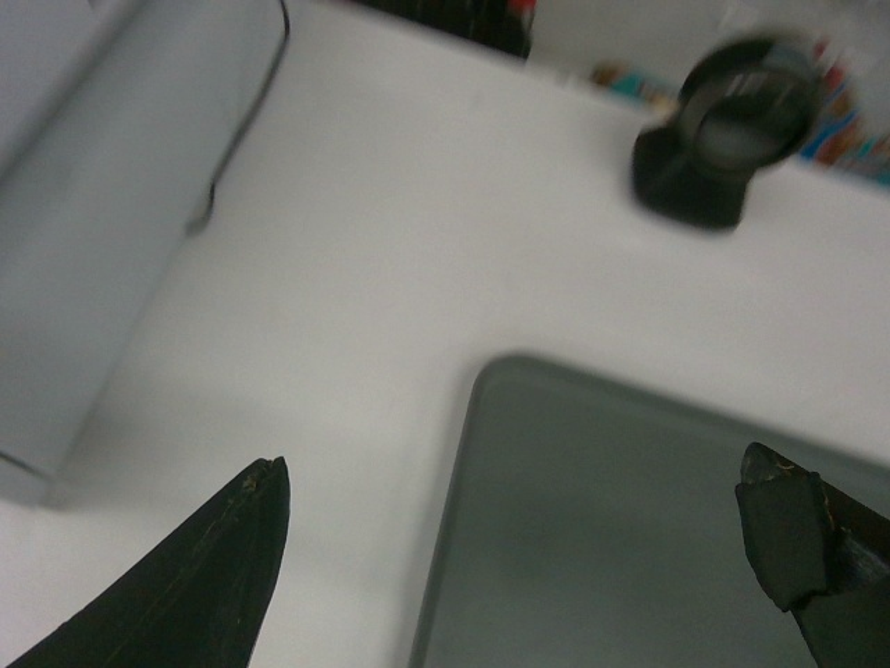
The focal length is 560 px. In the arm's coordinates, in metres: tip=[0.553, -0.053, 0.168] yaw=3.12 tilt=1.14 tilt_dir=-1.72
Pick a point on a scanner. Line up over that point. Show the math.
Scanner: at (723, 138)
Spot straight below the gripper: (374, 628)
Gap right in the image ≈ 0.209 m
Gap up in the image ≈ 0.289 m
Image right, in the arm's axes = (cos(yaw), sin(yaw)) = (cos(3.12), sin(3.12)) = (-1.000, 0.022)
Image up, in the arm's axes = (-sin(yaw), cos(yaw)) = (-0.022, -1.000)
Move = gap right · image right + gap up · image up = 0.209 · (-1.000, 0.022) + 0.289 · (-0.022, -1.000) = (-0.215, -0.284) m
New position = tip + move = (0.553, -0.053) + (-0.215, -0.284) = (0.338, -0.337) m
Distance to move = √((-0.215)² + (-0.284)²) = 0.356 m
Already lined up (within 0.02 m)? 0.356 ≥ 0.02, so no
